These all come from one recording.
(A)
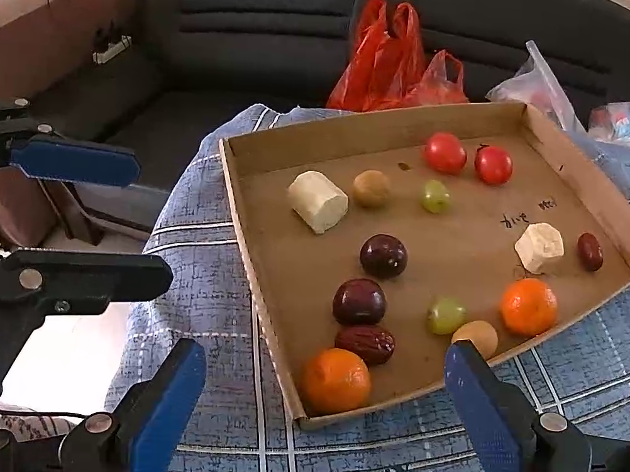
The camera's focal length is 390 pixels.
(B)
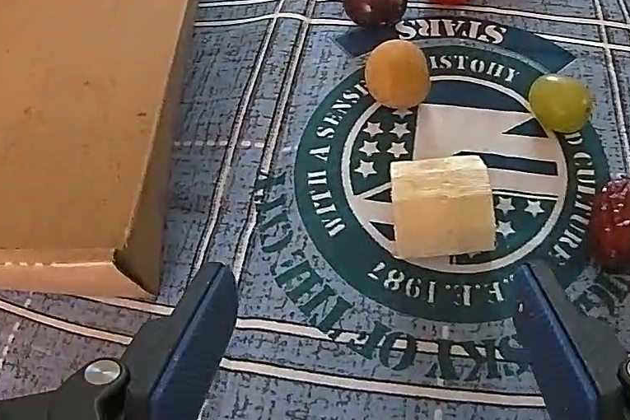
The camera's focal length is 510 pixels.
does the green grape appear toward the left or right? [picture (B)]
right
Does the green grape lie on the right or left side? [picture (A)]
right
